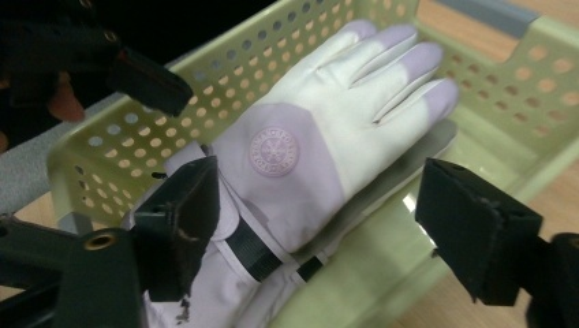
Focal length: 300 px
Wedging a spacer between the black woven strap at <260, 261> and the glove at <348, 110>, should it be placed just left or right of the black woven strap at <260, 261> in the image?

right

If you edit the photo so the glove at <348, 110> and the black woven strap at <260, 261> trade places, would the glove at <348, 110> then be on the left or right of the black woven strap at <260, 261>?

left

